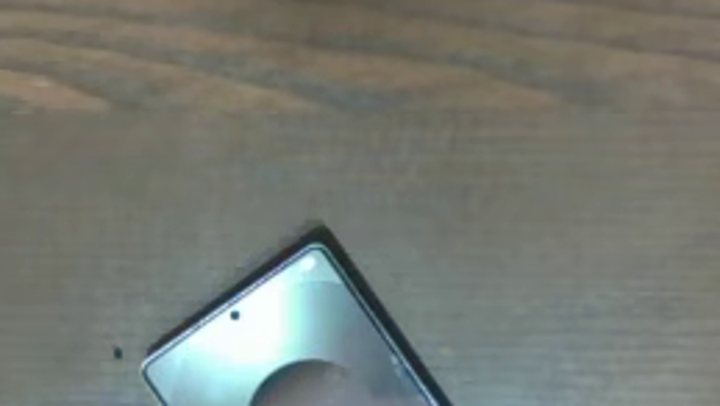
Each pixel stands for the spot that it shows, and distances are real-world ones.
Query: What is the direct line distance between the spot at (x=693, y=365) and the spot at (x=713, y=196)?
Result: 6.0 cm
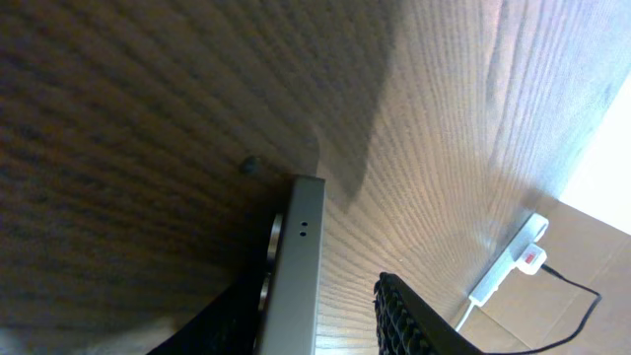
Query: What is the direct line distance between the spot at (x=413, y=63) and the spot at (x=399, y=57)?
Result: 0.8 cm
